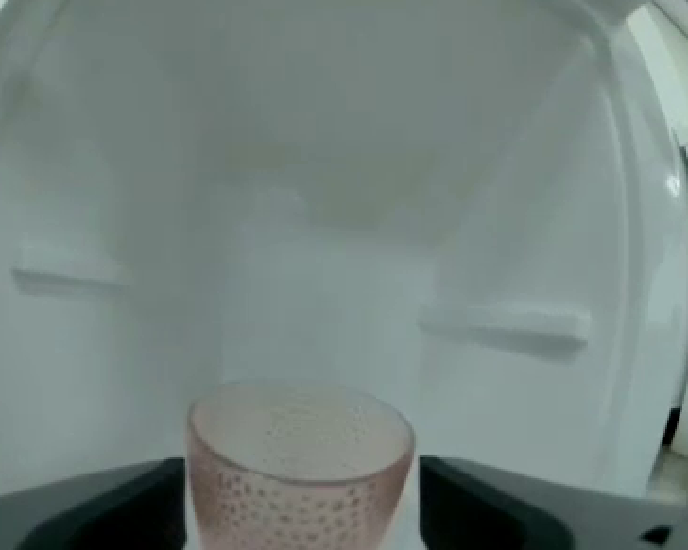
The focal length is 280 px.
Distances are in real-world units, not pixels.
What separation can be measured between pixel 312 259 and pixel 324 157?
8.2 cm

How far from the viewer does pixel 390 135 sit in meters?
0.218

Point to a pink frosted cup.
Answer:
(299,511)

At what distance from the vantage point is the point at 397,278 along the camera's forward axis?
22.9 cm

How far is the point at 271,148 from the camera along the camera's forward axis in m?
0.222

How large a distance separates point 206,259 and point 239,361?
8.7 centimetres

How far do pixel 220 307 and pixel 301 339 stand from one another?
7.0 cm

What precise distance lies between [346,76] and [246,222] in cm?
13.9

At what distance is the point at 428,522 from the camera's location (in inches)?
2.67

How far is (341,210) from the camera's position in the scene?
0.745ft

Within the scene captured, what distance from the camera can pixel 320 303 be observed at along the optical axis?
0.222 metres

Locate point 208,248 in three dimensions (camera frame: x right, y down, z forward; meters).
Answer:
(-0.107, -0.024, 0.215)

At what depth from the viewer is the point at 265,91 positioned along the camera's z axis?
212 millimetres

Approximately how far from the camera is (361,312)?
22.4 cm

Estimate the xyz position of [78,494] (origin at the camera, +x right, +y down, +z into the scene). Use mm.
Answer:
(-56, 45, 34)
